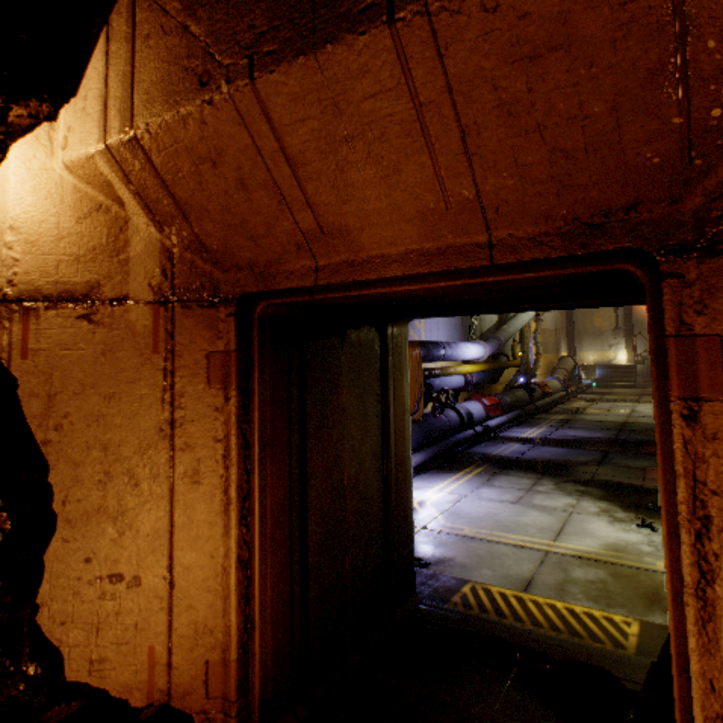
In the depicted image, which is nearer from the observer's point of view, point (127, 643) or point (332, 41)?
point (332, 41)

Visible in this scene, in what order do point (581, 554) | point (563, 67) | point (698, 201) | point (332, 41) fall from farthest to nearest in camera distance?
point (581, 554)
point (332, 41)
point (698, 201)
point (563, 67)

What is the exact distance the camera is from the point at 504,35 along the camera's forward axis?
4.38 feet

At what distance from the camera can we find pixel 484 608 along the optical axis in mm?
4162

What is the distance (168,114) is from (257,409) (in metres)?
1.50

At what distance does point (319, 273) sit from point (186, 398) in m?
1.02

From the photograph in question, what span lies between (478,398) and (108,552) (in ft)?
41.0

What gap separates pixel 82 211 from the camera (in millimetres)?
2567

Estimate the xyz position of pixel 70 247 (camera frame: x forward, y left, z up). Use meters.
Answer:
(2.57, 1.55, 0.62)

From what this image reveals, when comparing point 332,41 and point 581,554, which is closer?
point 332,41

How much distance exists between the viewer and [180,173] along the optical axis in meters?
2.23

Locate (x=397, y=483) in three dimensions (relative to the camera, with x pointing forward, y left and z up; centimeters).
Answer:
(397, -29, -95)

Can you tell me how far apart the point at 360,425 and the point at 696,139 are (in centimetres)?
273

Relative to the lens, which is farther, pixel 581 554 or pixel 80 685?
pixel 581 554

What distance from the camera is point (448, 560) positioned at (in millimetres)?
5260

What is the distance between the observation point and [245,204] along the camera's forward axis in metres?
2.21

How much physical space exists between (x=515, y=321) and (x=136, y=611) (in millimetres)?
16118

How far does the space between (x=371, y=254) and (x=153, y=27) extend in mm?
1435

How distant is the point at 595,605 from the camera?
427 cm

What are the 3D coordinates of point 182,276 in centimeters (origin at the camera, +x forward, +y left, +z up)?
(261, 97, 47)

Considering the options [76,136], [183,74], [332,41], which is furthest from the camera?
[76,136]

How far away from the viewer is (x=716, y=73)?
1.21m

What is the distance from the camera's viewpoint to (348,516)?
11.5 ft
